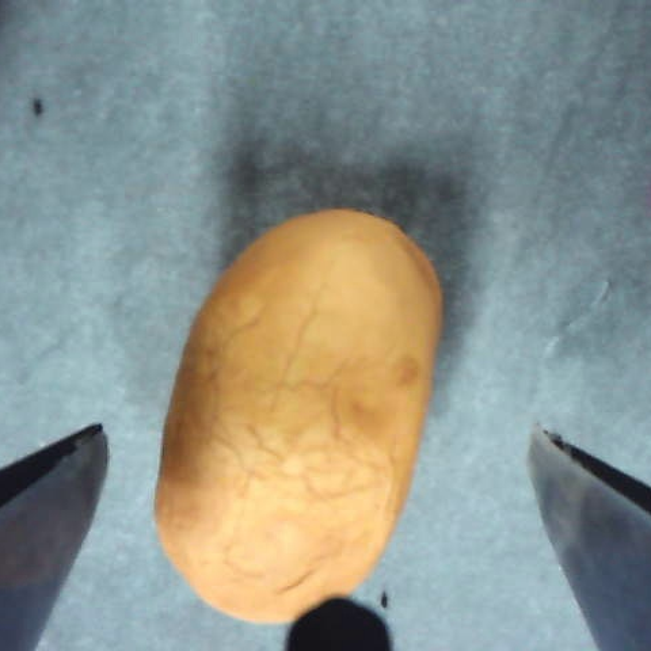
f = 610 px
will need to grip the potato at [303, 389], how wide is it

Roughly 0.051m.

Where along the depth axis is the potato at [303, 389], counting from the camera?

0.113m.

